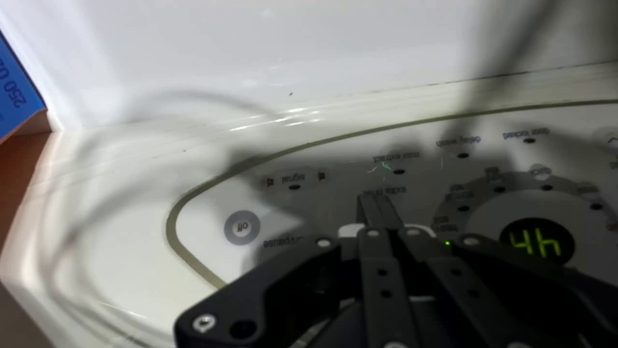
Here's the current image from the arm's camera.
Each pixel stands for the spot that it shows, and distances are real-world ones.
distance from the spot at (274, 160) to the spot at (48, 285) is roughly 13 cm
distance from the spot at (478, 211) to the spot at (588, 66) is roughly 13 cm
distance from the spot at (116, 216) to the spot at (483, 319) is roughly 18 cm
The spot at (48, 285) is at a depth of 18 cm.
